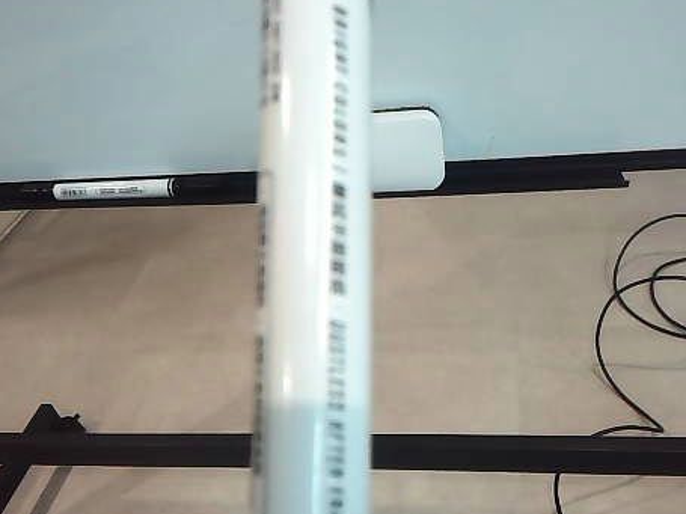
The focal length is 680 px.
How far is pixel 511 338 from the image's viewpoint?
1.322 metres

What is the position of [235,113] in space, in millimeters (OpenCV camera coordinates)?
(-81, -109, 538)

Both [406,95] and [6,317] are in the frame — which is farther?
[6,317]

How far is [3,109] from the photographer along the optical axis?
576mm

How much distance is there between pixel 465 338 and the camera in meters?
1.348

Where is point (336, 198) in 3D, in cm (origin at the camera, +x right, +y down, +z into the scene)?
(-0.1, -0.7, 8.5)

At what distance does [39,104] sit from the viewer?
0.567 m

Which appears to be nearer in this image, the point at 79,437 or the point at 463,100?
the point at 463,100

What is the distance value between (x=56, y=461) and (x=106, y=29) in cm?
58.5

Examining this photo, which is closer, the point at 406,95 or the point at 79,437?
the point at 406,95

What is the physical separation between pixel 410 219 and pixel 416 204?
0.070 m

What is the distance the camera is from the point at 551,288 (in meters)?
1.416

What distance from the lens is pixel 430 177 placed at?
50.8cm

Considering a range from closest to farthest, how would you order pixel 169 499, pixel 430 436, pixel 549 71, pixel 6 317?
pixel 549 71
pixel 430 436
pixel 169 499
pixel 6 317

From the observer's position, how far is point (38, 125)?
579 mm

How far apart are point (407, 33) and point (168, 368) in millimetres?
1117

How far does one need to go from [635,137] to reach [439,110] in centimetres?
14.2

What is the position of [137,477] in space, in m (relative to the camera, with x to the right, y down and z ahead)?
(-0.363, 0.391, 1.225)

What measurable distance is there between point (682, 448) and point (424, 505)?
0.487m

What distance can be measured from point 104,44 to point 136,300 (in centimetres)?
120.7

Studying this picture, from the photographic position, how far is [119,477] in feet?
4.043

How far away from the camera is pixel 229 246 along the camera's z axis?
177.7 centimetres

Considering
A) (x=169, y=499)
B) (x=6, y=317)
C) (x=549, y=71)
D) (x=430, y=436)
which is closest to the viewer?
(x=549, y=71)
